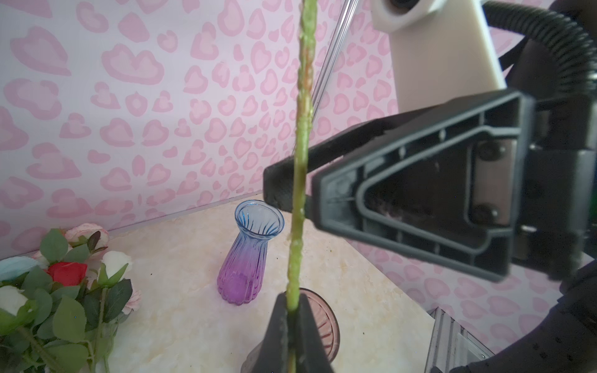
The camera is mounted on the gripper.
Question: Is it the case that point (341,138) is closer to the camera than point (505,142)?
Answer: no

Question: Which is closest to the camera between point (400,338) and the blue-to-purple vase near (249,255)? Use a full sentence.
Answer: Between point (400,338) and the blue-to-purple vase near (249,255), the lens is nearest to the blue-to-purple vase near (249,255).

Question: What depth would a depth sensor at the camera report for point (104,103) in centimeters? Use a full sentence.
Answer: Relative to the camera, point (104,103) sits at a depth of 41.2 cm.

